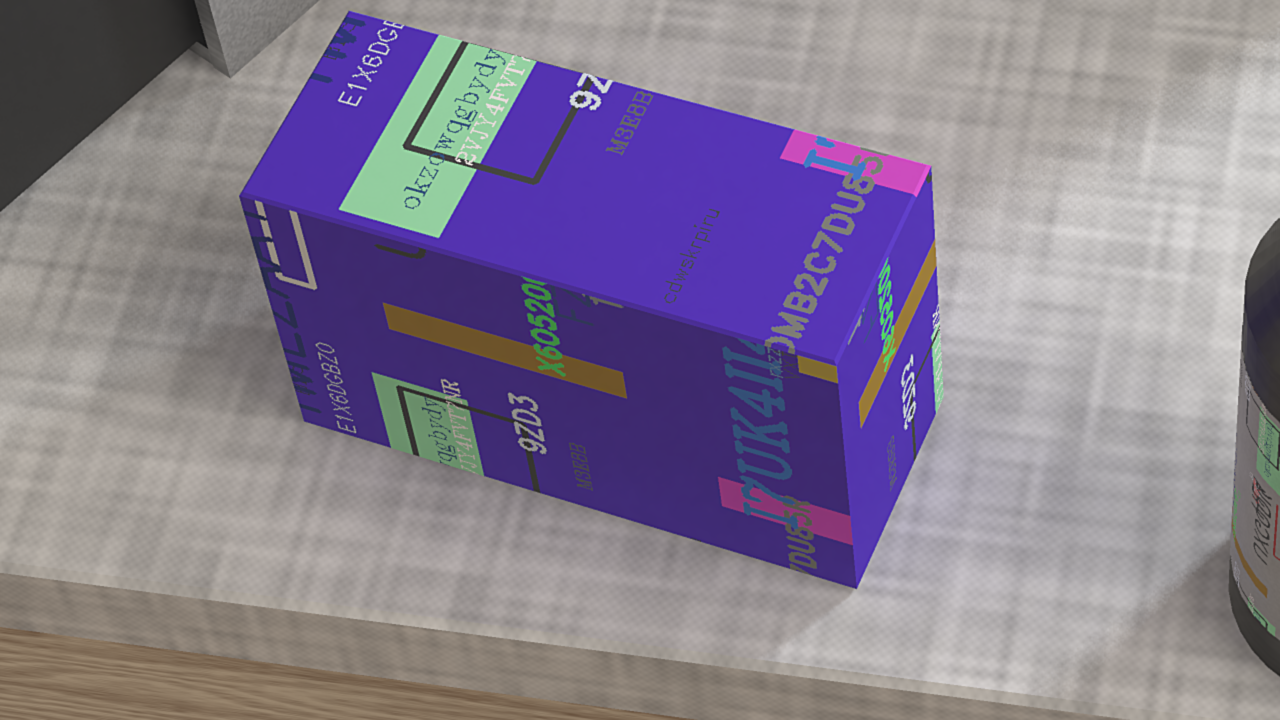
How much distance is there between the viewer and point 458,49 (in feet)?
2.877

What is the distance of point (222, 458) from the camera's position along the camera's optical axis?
0.927m

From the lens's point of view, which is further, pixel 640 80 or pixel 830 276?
pixel 640 80

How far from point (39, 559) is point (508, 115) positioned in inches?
6.35

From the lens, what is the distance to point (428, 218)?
849 mm

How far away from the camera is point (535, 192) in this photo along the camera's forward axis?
85.0 cm

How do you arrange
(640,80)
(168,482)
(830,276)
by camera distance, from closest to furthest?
(830,276), (168,482), (640,80)

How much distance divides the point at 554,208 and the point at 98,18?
0.171 m

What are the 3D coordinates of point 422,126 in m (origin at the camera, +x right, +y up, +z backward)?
(-0.049, 0.053, -0.865)

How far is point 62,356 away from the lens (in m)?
0.950

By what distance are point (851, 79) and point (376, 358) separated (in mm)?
161

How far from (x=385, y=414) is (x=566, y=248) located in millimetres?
92

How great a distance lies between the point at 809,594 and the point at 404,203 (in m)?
0.133

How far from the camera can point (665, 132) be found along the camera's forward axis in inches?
33.73

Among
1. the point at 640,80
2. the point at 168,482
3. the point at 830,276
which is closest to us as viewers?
the point at 830,276

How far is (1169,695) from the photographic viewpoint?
0.864 m

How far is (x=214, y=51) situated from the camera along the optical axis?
0.993 metres

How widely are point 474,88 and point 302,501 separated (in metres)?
0.115

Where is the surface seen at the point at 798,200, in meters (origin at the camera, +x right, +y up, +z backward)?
(0.035, 0.035, -0.842)

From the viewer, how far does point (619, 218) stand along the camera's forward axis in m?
0.844

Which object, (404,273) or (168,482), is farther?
(168,482)

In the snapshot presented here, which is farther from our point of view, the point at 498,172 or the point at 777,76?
the point at 777,76

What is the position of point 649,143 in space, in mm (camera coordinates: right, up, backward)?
(2, 48, -855)
